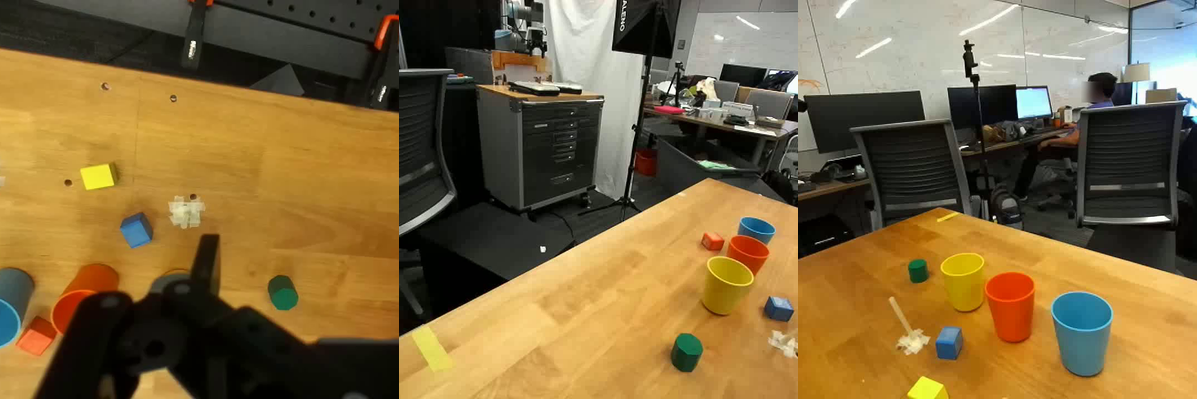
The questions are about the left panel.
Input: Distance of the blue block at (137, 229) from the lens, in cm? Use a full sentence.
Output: The depth of the blue block at (137, 229) is 52.7 centimeters.
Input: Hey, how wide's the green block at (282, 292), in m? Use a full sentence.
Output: The estimated width of the green block at (282, 292) is 0.040 meters.
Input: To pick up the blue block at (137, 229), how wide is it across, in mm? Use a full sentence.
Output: Edge to edge, the blue block at (137, 229) spans 37 millimeters.
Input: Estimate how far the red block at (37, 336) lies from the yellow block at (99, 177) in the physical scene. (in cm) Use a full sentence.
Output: A string stretched from the yellow block at (99, 177) to the red block at (37, 336) would measure 25.4 centimeters.
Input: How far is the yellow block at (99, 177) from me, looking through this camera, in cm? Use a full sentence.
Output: The range from the camera to the yellow block at (99, 177) is 49.7 centimeters.
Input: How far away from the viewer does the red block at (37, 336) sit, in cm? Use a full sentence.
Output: From the viewpoint of this photo, the red block at (37, 336) is 56.5 centimeters away.
